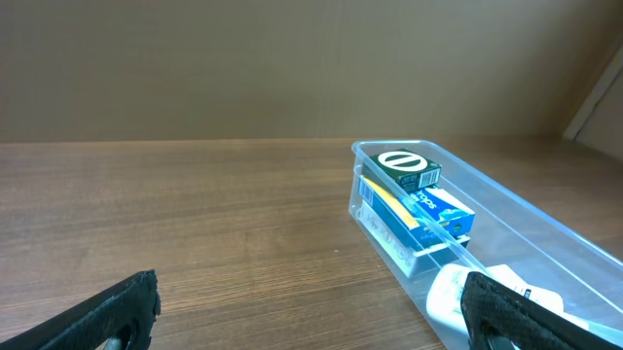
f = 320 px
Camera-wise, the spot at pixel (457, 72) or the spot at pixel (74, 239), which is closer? the spot at pixel (74, 239)
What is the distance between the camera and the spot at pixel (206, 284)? 307 mm
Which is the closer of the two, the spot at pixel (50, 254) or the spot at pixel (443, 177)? the spot at pixel (50, 254)
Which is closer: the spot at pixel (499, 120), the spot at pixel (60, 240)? the spot at pixel (60, 240)
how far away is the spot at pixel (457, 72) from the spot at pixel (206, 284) 663 mm
